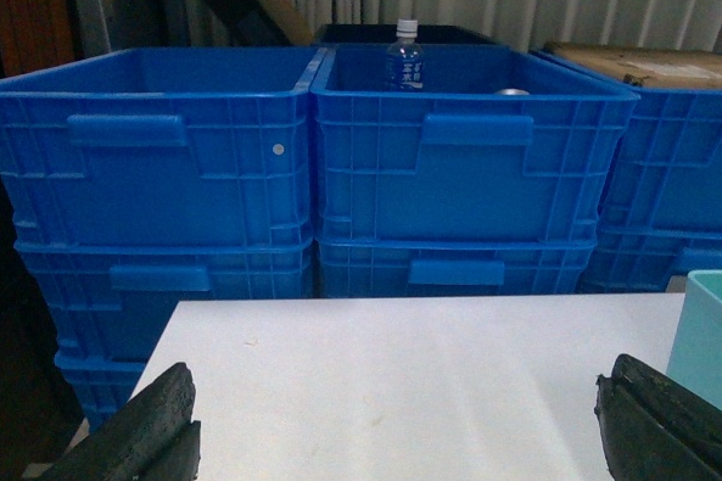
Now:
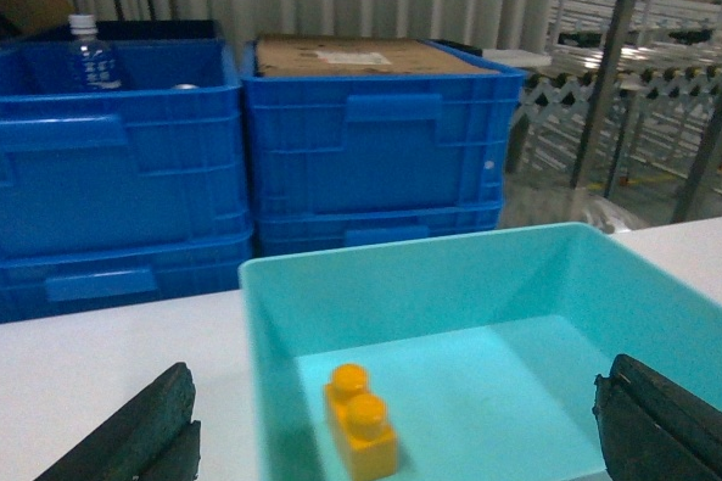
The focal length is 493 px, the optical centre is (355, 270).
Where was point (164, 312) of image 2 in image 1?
[520, 308]
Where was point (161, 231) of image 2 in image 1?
[520, 230]
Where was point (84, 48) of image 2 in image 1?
[403, 50]
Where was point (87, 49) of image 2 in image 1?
[404, 51]
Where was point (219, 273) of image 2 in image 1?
[559, 276]
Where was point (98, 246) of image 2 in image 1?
[460, 238]
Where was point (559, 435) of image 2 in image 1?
out of view
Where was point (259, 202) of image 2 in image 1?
[598, 211]
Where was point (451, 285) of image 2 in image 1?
out of view
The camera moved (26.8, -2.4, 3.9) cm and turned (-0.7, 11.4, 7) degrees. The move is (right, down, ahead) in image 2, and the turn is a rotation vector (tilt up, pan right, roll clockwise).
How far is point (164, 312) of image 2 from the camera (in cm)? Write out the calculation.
Match in image 1: (520, 308)
Lens distortion: small
Without the rotation = (520, 308) rotated by (0.7, -11.4, -7) degrees = (419, 287)
Shift in x = 419 - 164 = 255 px
Pixels from centre = 419 - 355 = 64 px
Depth = (focal length · move right - pixels from centre · move ahead) / shift = (493 · 26.8 - 64 · 3.9) / 255 = (13212.4 - 249.6) / 255 = 12962.8 / 255 = 50.8 cm
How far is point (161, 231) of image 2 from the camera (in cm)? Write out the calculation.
Match in image 1: (520, 230)
Lens distortion: small
Without the rotation = (520, 230) rotated by (0.7, -11.4, -7) degrees = (411, 213)
Shift in x = 411 - 161 = 250 px
Pixels from centre = 411 - 355 = 56 px
Depth = (focal length · move right - pixels from centre · move ahead) / shift = (493 · 26.8 - 56 · 3.9) / 250 = (13212.4 - 218.4) / 250 = 12994 / 250 = 52.0 cm
